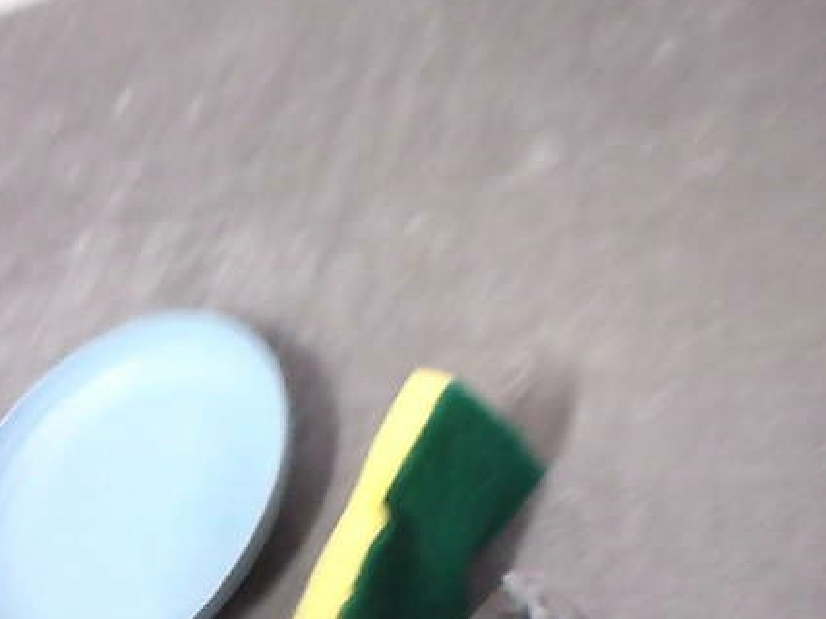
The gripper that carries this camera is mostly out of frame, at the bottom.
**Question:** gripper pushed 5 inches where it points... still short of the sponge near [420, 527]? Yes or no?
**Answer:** Yes.

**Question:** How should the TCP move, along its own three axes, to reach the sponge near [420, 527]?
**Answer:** It's 3.8 centimetres left, 7.0 centimetres down and 16.2 centimetres forward in the gripper's frame.

